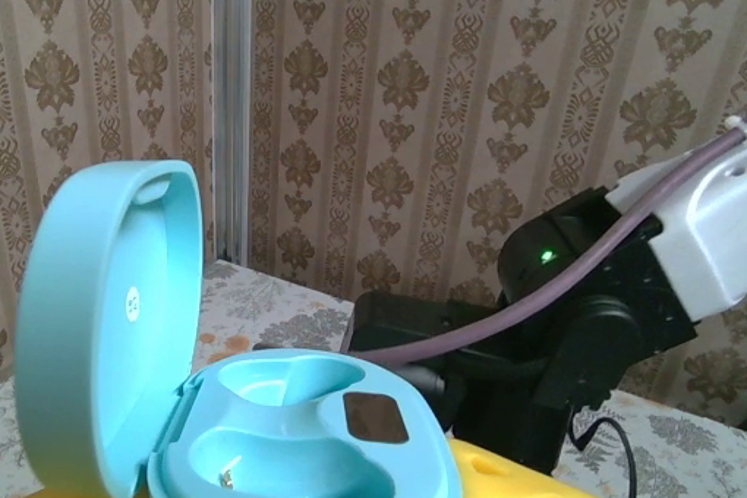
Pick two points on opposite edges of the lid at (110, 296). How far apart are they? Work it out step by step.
Actual size ≈ 4.0 cm
Opposite edges: (87, 493), (126, 162)
Size in pixels = √((126 − 87)² + (493 − 162)²) = 333 px
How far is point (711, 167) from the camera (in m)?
0.239
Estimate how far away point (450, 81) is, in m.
0.685
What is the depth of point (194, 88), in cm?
80.0
